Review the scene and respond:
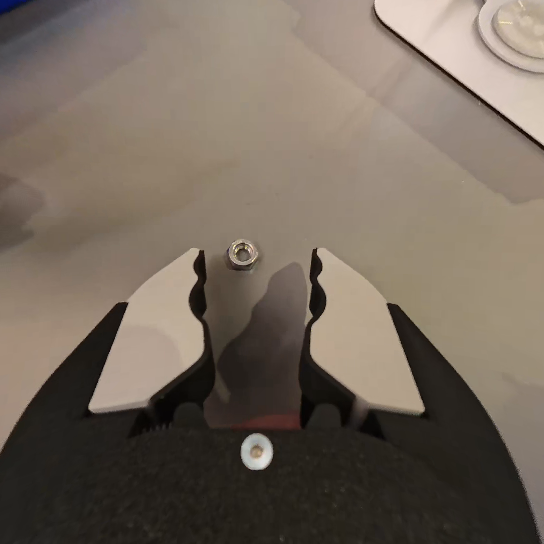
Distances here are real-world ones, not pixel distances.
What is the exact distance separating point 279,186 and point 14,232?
16.0 cm

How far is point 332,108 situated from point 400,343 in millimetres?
184

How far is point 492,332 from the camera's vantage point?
0.16m

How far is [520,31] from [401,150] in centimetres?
15.7

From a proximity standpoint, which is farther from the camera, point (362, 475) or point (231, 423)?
point (231, 423)

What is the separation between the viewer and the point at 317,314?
103 mm

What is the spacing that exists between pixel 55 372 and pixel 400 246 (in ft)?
0.59

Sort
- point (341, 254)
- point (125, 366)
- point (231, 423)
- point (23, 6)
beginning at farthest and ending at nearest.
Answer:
point (23, 6), point (341, 254), point (231, 423), point (125, 366)

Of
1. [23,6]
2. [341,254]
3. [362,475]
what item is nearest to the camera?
[362,475]

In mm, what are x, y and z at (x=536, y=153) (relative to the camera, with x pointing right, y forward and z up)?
(197, 205, 89)

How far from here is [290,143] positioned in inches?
7.21

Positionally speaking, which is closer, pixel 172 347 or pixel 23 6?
pixel 172 347

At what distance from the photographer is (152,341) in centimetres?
7.5

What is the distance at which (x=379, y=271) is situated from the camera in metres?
0.17

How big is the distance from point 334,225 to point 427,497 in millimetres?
143

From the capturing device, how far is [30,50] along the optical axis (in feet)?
0.58

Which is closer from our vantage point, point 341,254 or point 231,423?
point 231,423

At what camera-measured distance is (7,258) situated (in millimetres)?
141

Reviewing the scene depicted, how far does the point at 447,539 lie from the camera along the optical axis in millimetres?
41

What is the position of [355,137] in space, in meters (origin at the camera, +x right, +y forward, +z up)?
(0.060, 0.191, 0.097)

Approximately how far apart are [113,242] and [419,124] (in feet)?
0.75

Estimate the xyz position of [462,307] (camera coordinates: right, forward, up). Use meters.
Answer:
(0.116, 0.166, -0.021)

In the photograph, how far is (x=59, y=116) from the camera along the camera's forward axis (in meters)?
0.17
